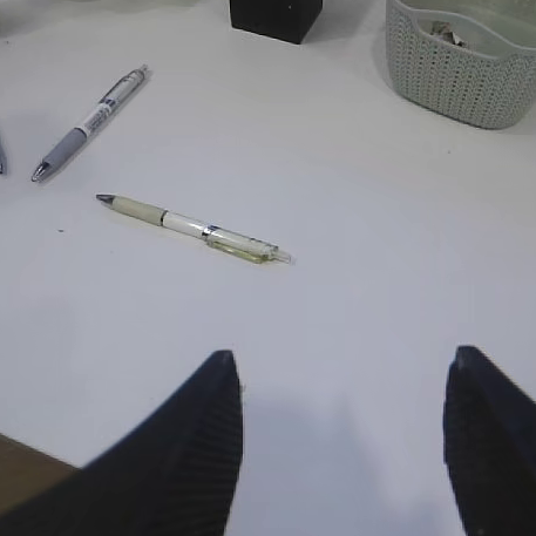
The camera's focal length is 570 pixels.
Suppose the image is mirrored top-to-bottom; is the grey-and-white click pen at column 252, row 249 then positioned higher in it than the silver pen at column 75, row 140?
yes
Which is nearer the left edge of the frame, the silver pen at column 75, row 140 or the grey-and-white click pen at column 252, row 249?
the silver pen
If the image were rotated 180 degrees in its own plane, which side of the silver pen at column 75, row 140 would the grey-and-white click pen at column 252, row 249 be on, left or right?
left
